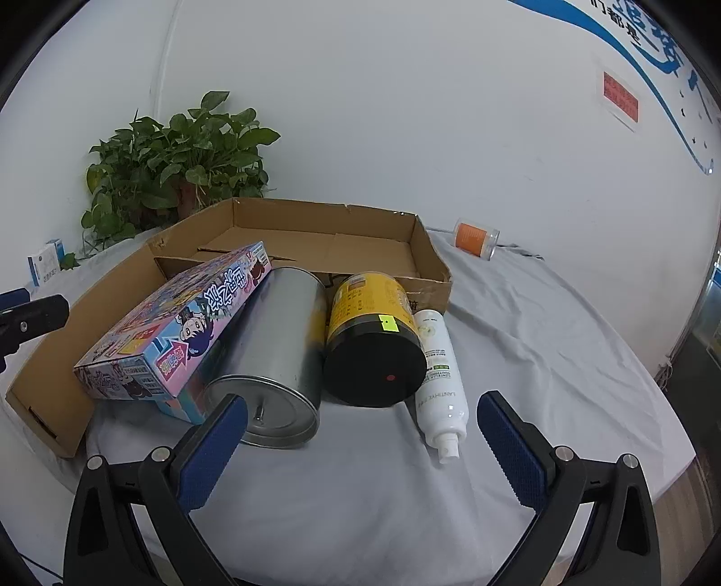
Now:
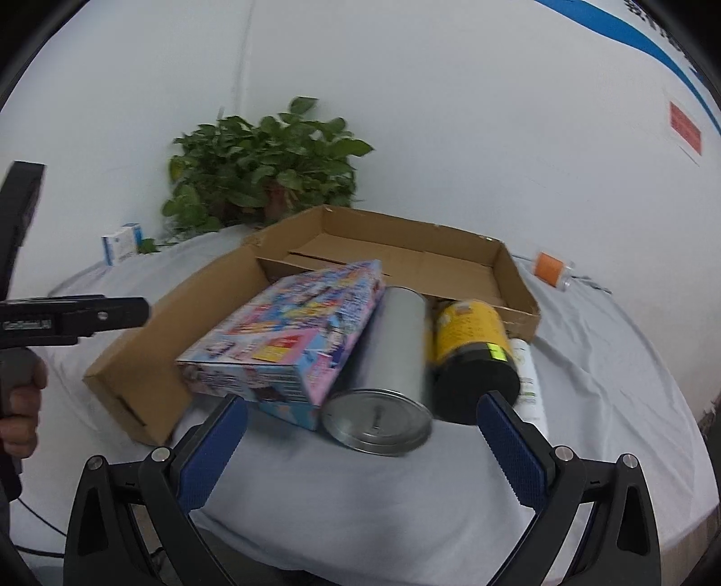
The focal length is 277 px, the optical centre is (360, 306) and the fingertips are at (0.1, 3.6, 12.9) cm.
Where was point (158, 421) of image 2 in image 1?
[67, 432]
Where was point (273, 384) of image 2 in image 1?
[134, 378]
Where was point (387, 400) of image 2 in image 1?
[261, 387]
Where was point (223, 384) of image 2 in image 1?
[105, 385]
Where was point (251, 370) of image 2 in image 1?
[116, 366]
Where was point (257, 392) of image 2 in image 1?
[128, 388]
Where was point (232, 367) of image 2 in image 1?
[104, 365]
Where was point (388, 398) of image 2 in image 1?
[258, 384]
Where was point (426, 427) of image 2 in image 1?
[313, 414]
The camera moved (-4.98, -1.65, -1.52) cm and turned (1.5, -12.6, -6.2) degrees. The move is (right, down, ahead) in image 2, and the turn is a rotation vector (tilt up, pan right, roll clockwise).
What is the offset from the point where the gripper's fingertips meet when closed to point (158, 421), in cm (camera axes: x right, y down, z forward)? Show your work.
Same point in image 1: (67, 432)
Lens distortion: too large to triangulate
Estimated depth ~ 15.6 cm
Right of the camera ~ -15.5 cm
Down from the camera ~ 8.9 cm
From the fingertips = (right, down, depth) - fingertips = (-15.5, 8.9, 15.6) - (0.1, 3.6, 12.9) = (-15.6, 5.3, 2.7) cm
Is that point where the fingertips would close? no
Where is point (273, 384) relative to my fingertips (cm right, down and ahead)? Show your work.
Same point in image 1: (134, 378)
Lens distortion: too large to triangulate
Estimated depth ~ 14.5 cm
Right of the camera ~ -4.9 cm
Down from the camera ~ 4.4 cm
From the fingertips = (right, down, depth) - fingertips = (-4.9, 4.4, 14.5) - (0.1, 3.6, 12.9) = (-5.0, 0.8, 1.6) cm
Is that point where the fingertips would close? maybe
